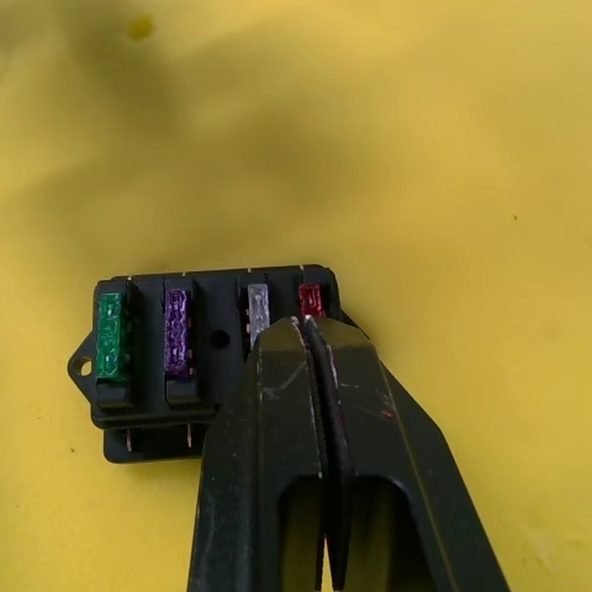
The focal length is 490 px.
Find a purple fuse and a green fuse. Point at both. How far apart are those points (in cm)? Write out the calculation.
Purple fuse: pixel (176, 299), depth ≈ 12.0 cm
Green fuse: pixel (110, 345), depth ≈ 11.4 cm
Difference across the image ≈ 1.8 cm
Depth difference = 12.0 - 11.4 = 0.6 cm
Distance = √(difference across the image² + depth difference²) = √(1.8² + 0.6²) = 1.9 cm
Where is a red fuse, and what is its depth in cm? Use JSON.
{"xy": [311, 301], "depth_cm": 12.0}
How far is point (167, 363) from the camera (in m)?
0.114
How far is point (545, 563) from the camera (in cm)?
10.5
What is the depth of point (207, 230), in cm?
14.5
